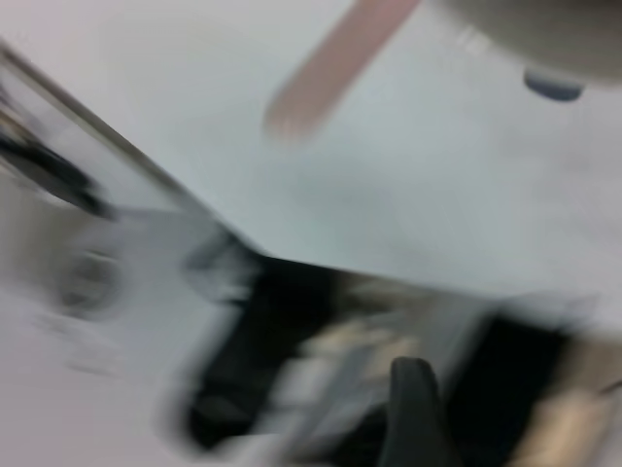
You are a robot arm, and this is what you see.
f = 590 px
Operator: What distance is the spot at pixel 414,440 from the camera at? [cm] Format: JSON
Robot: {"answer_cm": 9.1}
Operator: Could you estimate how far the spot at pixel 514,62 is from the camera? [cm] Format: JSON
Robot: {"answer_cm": 24.8}
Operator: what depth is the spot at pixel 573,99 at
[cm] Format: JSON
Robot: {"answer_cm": 24.7}
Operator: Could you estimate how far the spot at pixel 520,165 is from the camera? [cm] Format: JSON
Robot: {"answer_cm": 30.4}
